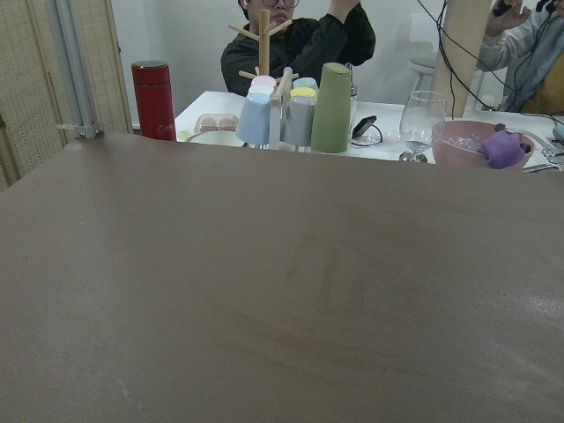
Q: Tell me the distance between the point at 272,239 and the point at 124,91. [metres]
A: About 1.598 metres, straight-line.
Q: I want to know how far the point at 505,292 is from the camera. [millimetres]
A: I'd say 429 millimetres.
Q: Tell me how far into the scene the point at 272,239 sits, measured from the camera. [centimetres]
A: It's 49.3 centimetres away.
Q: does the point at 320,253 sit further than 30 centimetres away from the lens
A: Yes.
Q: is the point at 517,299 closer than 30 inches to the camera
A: Yes.
